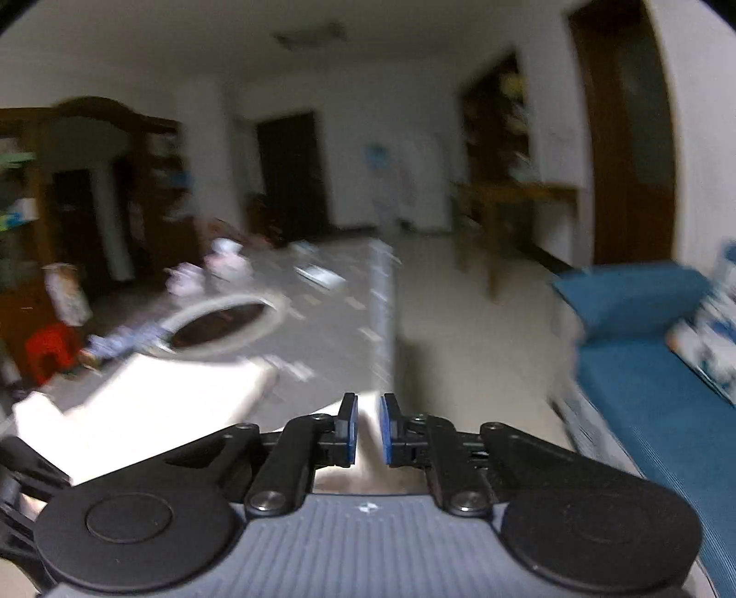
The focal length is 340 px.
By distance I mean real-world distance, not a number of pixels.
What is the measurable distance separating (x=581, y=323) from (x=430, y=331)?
111.4cm

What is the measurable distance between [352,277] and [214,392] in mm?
488

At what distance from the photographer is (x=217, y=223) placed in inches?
164.08

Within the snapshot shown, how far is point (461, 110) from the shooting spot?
4284mm

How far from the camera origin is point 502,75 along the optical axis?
8.839ft

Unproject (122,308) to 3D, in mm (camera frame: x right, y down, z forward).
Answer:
(-2977, -113, 3375)

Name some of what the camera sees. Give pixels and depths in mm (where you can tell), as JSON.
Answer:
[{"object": "round cooktop inset", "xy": [226, 324], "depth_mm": 656}, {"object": "red stool", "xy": [48, 349]}, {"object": "blue patterned garment", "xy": [124, 345], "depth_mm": 578}, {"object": "blue sofa", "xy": [644, 368], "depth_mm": 750}, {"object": "sweater", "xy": [152, 405], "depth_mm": 392}]

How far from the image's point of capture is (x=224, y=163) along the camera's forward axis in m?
3.886

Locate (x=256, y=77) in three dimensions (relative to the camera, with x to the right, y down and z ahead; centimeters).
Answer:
(-160.4, -346.2, 384.1)

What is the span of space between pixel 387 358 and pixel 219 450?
393 millimetres

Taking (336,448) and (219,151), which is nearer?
(336,448)

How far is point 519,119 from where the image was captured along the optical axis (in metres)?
2.767

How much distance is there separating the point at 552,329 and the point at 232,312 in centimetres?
175.1

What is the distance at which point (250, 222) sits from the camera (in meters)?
4.442

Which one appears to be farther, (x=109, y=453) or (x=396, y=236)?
(x=396, y=236)

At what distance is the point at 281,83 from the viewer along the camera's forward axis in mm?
4145

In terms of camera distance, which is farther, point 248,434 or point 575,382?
point 575,382

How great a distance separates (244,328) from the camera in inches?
24.42
